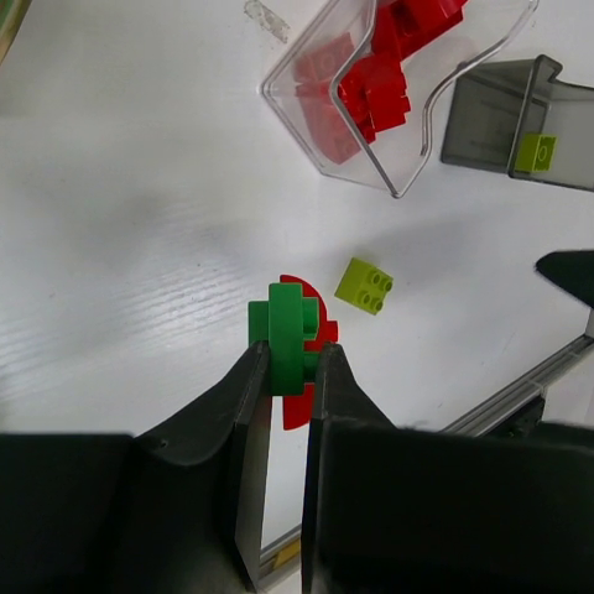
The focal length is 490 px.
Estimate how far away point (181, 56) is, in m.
0.24
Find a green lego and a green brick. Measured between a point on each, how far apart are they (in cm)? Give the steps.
Green lego: pixel (364, 287), depth ≈ 34.8 cm
Green brick: pixel (537, 149), depth ≈ 42.9 cm
Gap in the image plane ≈ 20.8 cm
Depth gap = 42.9 − 34.8 = 8.1 cm
Total distance = √(gap in the image plane² + depth gap²) = √(20.8² + 8.1²) = 22.3 cm
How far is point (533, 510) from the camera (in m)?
0.03
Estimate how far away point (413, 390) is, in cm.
47.1
